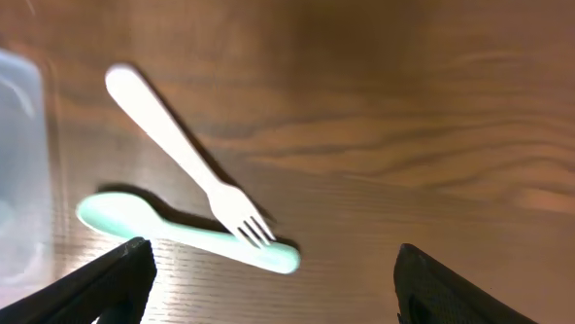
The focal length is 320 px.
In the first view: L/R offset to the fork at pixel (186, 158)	left 6.0 centimeters
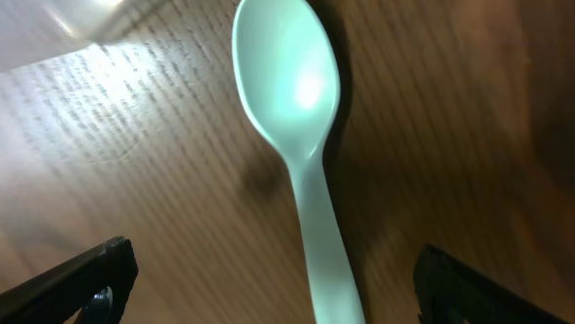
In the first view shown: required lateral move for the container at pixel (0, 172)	left
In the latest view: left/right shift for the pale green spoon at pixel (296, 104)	right 0.9 centimeters
